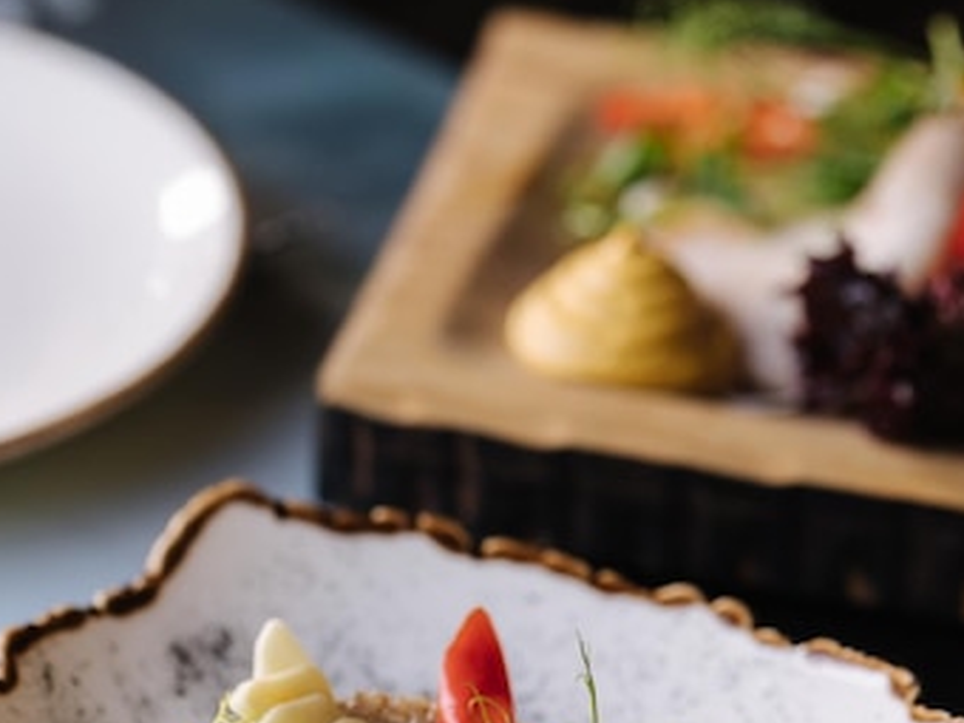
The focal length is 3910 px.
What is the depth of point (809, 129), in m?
0.935
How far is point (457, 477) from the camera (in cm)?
80.3
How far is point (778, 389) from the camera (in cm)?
83.1
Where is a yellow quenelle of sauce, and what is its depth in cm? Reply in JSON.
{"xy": [622, 321], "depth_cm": 81.4}
